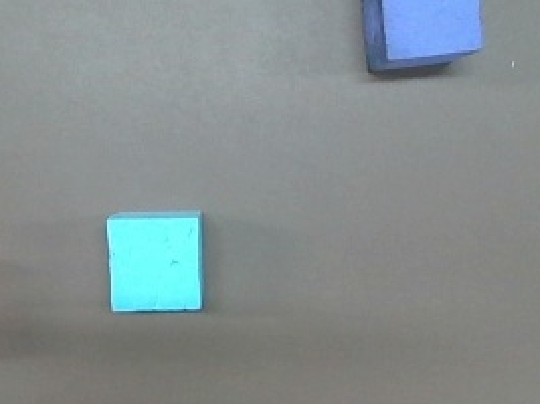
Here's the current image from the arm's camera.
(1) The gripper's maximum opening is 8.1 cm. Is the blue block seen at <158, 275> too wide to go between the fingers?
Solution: no
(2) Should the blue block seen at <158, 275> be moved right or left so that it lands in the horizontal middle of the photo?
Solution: right
